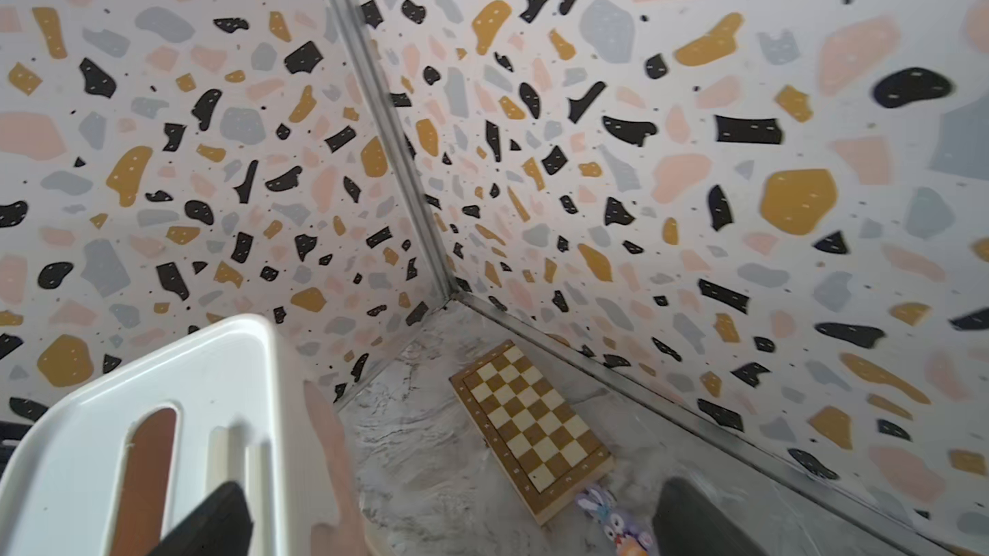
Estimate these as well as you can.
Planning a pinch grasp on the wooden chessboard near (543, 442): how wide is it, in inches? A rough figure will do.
Width-wise, the wooden chessboard near (543, 442) comes in at 5 in.
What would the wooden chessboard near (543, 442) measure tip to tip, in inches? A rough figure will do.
In real life, the wooden chessboard near (543, 442) is about 9 in long.
